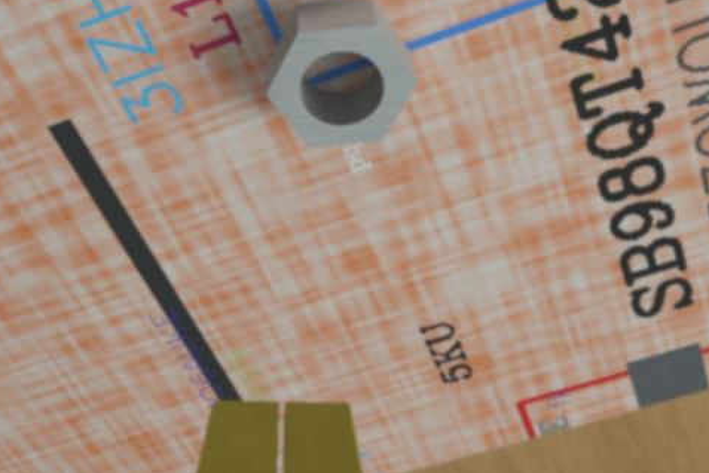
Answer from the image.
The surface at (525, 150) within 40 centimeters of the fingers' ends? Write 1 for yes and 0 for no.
1
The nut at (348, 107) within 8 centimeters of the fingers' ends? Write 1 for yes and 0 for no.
0
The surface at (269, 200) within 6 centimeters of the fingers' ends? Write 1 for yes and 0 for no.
0
